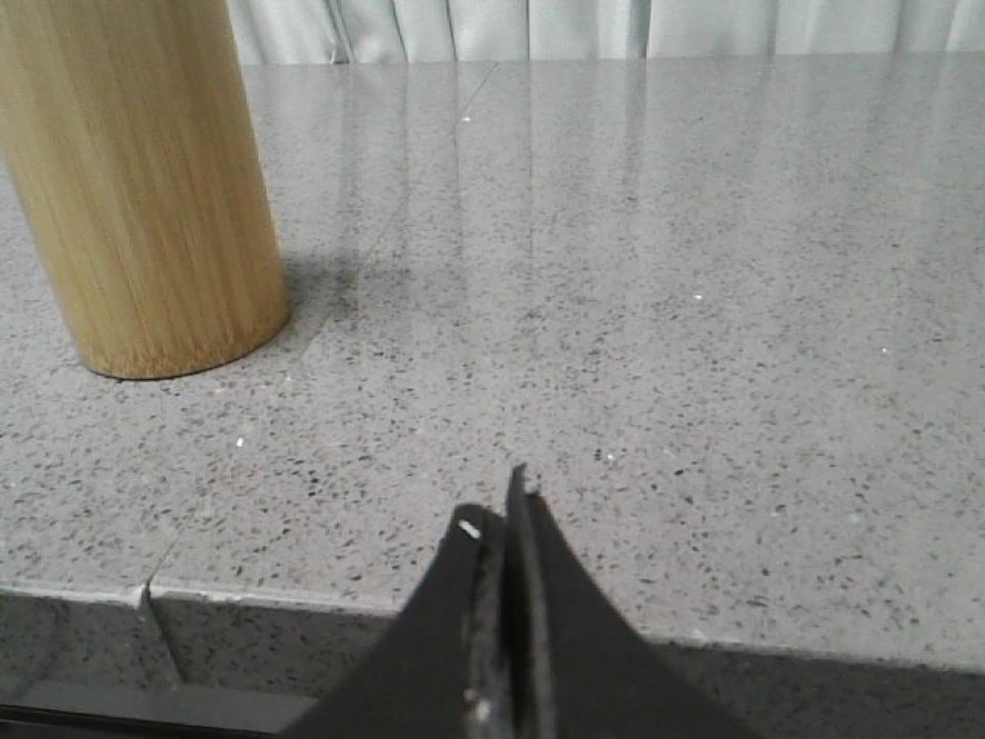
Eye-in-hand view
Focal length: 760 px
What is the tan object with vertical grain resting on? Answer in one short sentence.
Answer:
It is resting on the grey speckled countertop.
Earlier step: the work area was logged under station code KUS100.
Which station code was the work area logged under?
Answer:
KUS100
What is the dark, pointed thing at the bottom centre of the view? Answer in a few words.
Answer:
The gripper's closed fingers
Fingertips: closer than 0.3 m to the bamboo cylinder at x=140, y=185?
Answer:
yes
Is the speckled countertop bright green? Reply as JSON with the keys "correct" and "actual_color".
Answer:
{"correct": false, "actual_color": "grey"}
